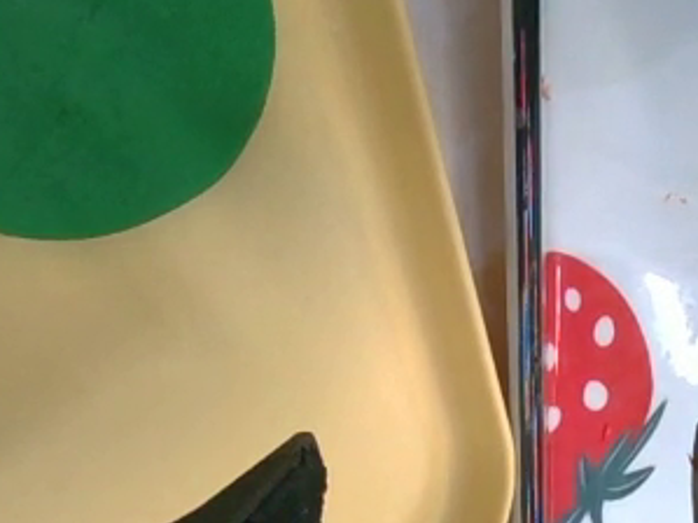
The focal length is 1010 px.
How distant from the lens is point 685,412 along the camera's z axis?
270mm

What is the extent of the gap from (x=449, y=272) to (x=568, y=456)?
0.241 ft

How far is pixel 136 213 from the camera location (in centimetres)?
16.4

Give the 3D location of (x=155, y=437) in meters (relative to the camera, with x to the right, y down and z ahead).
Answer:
(-0.032, 0.030, 0.178)

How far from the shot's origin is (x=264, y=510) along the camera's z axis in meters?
0.111

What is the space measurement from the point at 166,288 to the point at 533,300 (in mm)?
75

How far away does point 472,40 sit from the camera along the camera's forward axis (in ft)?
0.663

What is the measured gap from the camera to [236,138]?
0.172 m

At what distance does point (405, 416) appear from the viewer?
21.0 centimetres

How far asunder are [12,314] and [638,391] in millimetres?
158

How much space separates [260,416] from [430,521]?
5.3cm

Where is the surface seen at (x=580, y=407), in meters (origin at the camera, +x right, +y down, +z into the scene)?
(0.057, 0.036, 0.243)

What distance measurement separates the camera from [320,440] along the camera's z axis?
0.199 meters

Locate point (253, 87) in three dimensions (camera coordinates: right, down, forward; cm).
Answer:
(-1.5, -2.8, 17.1)

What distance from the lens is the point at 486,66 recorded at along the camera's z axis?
205 mm

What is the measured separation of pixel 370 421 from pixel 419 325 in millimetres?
22

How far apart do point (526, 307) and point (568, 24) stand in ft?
0.200

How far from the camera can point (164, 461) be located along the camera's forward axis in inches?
7.10
